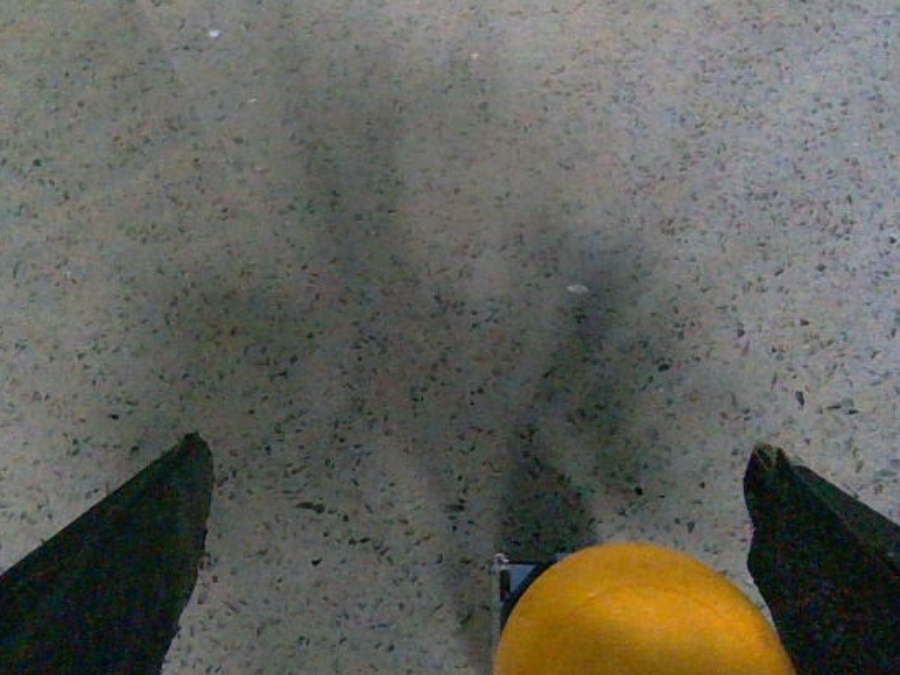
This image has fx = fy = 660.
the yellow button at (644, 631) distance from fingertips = 36 millimetres
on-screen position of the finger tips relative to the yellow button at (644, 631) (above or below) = above
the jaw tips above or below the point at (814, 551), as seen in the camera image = above
